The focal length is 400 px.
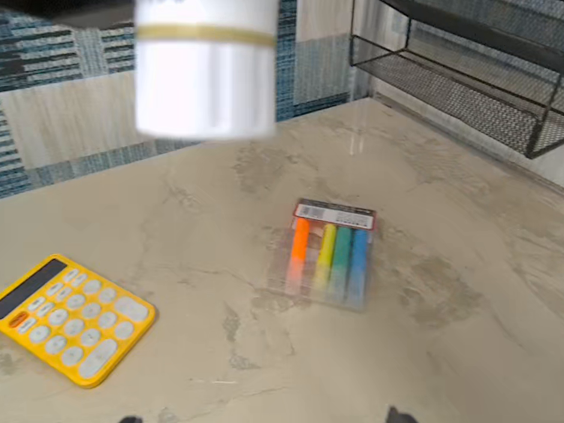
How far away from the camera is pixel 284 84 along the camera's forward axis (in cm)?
74.3

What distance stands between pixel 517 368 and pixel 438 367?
6.4cm

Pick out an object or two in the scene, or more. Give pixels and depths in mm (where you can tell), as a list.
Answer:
- yellow band (205, 36)
- marker pack (331, 264): 413 mm

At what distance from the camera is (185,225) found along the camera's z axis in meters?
0.475

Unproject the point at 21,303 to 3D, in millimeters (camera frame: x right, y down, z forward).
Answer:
(-237, 78, 358)

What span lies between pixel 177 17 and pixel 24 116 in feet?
1.970

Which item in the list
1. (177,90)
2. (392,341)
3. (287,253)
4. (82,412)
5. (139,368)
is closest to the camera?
(177,90)

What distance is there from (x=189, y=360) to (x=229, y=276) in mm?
97

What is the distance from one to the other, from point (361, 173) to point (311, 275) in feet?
0.703

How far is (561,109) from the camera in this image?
522 mm

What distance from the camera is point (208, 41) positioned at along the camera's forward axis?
6.2cm

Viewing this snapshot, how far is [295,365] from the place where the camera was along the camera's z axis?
0.338m

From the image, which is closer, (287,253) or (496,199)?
(287,253)

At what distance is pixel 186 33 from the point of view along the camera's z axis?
0.202 ft

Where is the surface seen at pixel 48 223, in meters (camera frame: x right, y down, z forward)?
(-0.280, 0.013, 0.473)

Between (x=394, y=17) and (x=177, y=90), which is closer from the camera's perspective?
(x=177, y=90)

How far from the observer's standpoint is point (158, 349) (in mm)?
345

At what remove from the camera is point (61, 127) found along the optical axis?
1.896 feet
